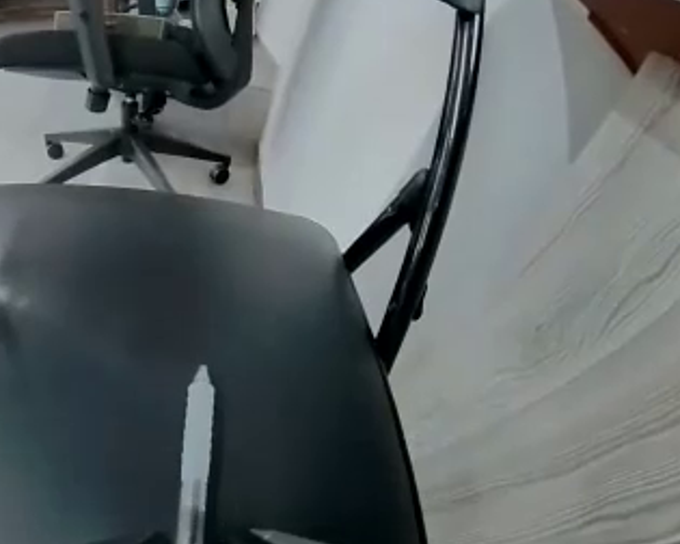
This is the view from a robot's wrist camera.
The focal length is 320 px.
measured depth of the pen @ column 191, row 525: 9.7 centimeters
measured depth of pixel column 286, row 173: 92.7 centimeters
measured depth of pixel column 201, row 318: 18.6 centimeters
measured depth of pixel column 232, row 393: 15.8 centimeters
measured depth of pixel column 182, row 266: 21.2 centimeters
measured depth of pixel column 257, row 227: 29.0 centimeters
